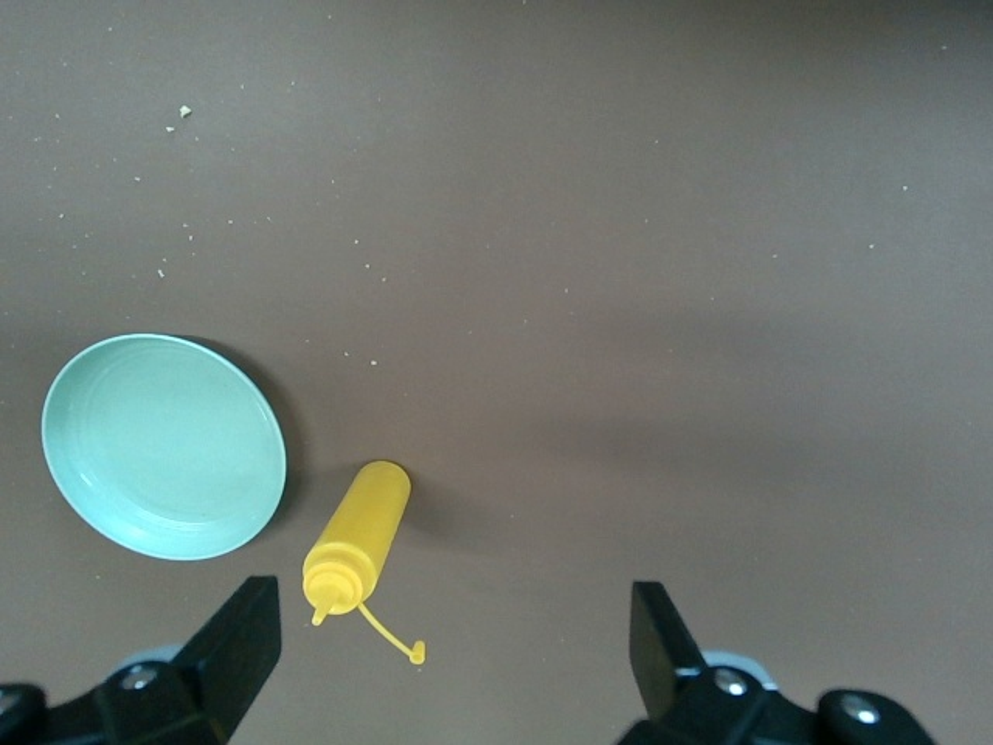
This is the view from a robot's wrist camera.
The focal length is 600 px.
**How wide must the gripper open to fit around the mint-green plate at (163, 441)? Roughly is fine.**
around 20 centimeters

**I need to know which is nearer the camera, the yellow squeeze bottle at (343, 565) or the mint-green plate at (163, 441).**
the yellow squeeze bottle

